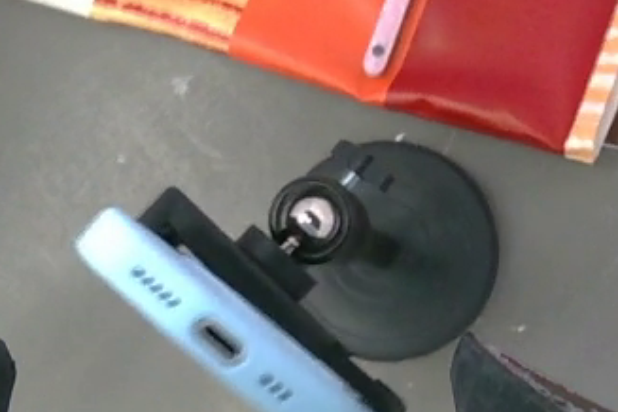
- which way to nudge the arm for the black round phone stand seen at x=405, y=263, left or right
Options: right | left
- right
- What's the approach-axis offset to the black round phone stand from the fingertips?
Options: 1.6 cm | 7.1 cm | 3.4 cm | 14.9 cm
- 14.9 cm
